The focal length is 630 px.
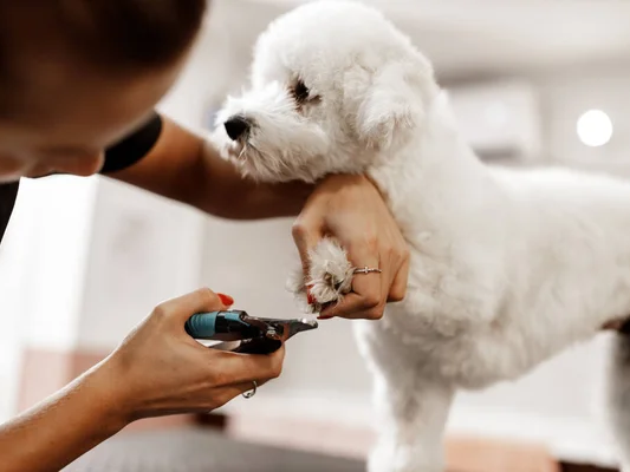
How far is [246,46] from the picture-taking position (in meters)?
2.24

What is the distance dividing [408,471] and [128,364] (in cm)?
33

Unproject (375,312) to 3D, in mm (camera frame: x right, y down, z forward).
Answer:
(51, 65, 535)

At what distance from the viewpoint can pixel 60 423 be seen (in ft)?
1.58

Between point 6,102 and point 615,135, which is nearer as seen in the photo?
point 6,102

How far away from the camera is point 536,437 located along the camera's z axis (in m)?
1.93

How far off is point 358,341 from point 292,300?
16 centimetres

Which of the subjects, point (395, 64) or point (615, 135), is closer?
point (395, 64)

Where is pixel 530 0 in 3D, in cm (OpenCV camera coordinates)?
(62, -68, 180)

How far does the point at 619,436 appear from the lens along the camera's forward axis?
32.1 inches

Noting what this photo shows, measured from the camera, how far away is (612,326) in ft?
2.48

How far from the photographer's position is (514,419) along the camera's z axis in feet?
6.94

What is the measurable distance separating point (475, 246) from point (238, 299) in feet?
5.71

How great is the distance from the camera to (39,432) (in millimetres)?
479

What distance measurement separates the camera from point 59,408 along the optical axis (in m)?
0.49

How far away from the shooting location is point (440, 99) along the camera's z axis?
68cm

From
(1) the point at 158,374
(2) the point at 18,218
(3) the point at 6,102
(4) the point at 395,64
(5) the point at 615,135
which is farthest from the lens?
(5) the point at 615,135

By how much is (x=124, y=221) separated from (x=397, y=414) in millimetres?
1473

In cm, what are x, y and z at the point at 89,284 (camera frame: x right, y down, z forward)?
(-66, 14, 185)

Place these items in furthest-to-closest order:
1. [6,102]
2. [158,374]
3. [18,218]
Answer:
[18,218] → [158,374] → [6,102]

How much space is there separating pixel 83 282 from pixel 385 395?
53.6 inches

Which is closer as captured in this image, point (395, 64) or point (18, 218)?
point (395, 64)

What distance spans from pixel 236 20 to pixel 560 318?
1.73m
